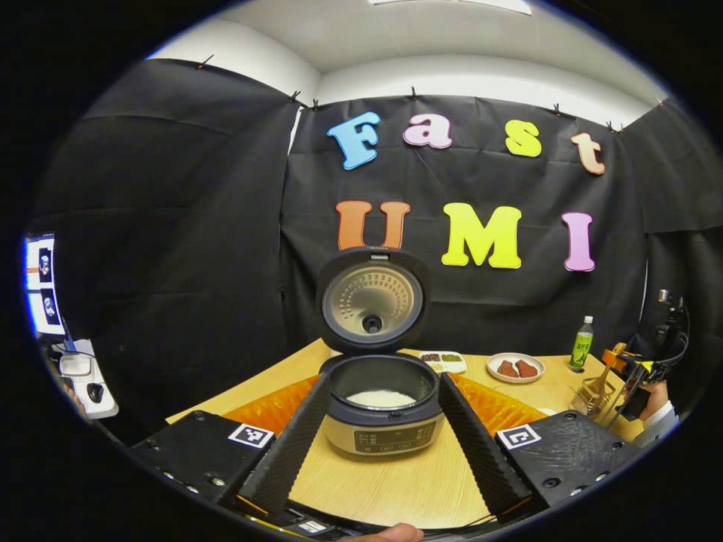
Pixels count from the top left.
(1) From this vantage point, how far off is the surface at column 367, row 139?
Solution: 98.1 cm
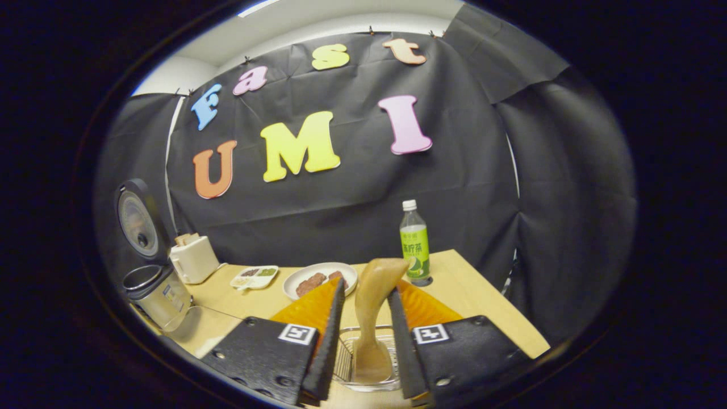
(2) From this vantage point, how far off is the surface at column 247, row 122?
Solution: 66.3 cm
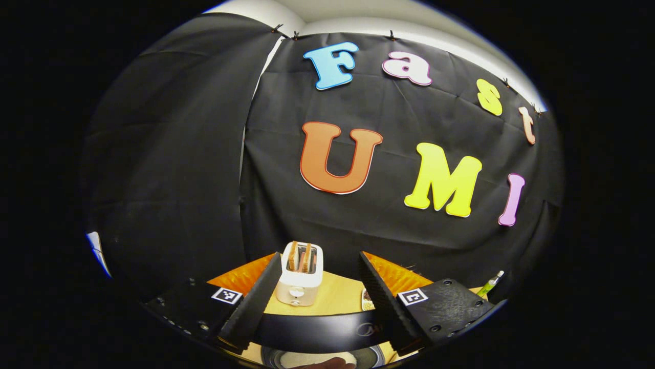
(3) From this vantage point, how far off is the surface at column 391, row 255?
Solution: 61.5 cm
